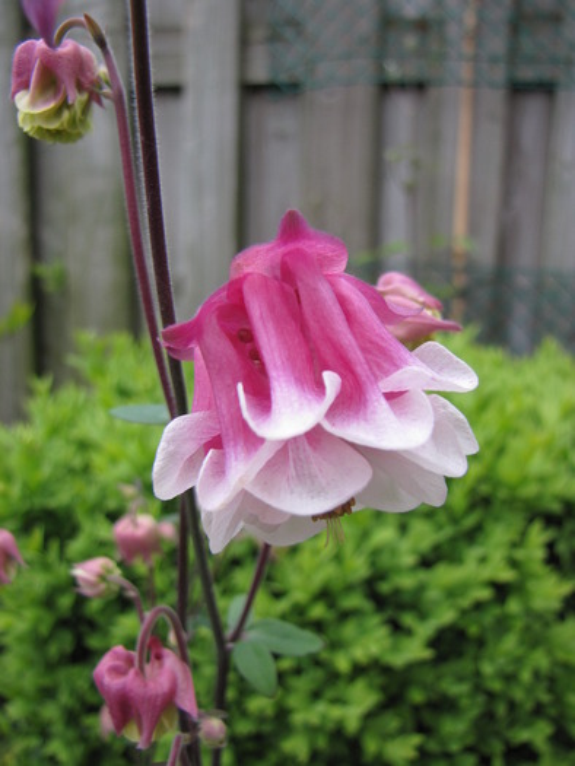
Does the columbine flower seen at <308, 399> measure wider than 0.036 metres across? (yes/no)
yes
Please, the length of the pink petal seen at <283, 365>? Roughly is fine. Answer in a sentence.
I make the pink petal seen at <283, 365> about 0.03 metres.
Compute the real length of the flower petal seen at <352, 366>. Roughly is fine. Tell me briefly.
Estimated 0.04 metres.
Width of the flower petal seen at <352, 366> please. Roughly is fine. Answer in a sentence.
It's about 0.02 metres across.
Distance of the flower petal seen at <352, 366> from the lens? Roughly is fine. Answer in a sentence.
The flower petal seen at <352, 366> sits about 0.21 metres away.
